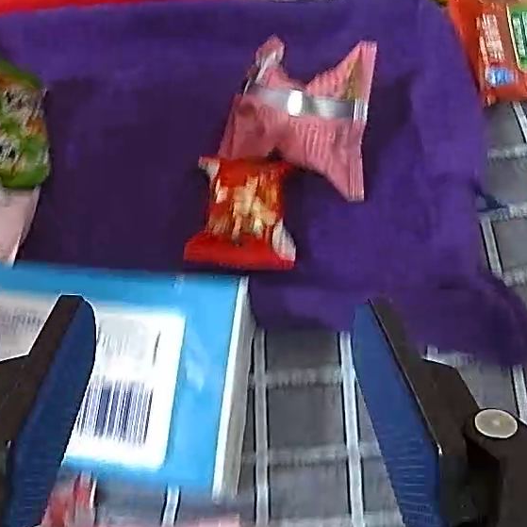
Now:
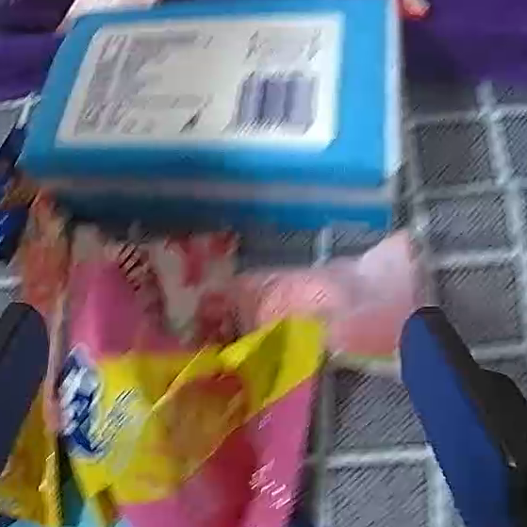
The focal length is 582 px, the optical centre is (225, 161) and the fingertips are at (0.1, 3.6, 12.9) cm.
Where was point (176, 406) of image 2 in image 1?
out of view
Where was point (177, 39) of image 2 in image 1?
[29, 318]
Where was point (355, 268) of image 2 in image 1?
out of view
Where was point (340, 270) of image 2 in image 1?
out of view
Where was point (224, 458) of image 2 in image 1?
out of view
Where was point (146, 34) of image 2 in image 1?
[2, 305]
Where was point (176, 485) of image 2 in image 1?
out of view
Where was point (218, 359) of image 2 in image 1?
out of view
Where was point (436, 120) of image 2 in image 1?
[289, 378]
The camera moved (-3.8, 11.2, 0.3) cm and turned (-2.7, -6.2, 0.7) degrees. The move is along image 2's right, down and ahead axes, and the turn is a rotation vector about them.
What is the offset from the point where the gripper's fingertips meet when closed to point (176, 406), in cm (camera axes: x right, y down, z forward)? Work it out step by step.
In image 1: out of view, so can't triangulate
Depth by eye ≈ 15.9 cm
Right of the camera ≈ -1.4 cm
Down from the camera ≈ 7.2 cm
From the fingertips = (right, down, depth) - fingertips = (-1.4, 7.2, 15.9) - (0.1, 3.6, 12.9) = (-1.5, 3.6, 3.0) cm
Between the fingers? no
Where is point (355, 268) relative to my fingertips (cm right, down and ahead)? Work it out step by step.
In image 1: out of view, so can't triangulate
Depth by eye ≈ 21.6 cm
Right of the camera ≈ 5.0 cm
Down from the camera ≈ 4.1 cm
From the fingertips = (right, down, depth) - fingertips = (5.0, 4.1, 21.6) - (0.1, 3.6, 12.9) = (4.9, 0.5, 8.7) cm
Between the fingers? no
